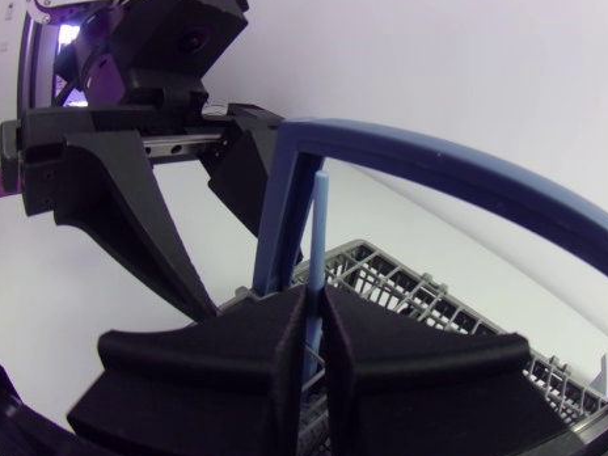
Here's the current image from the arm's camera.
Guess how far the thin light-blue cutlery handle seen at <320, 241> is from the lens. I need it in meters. Roughly 0.098 m.
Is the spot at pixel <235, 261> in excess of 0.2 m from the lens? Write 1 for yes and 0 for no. 1
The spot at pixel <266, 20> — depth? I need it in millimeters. Roughly 1026 mm.
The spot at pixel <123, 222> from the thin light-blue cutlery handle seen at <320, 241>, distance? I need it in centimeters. Roughly 7.9 cm.
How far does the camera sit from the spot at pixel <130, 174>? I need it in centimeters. Roughly 9.0 cm.
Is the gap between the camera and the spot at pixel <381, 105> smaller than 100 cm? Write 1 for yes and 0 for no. 1
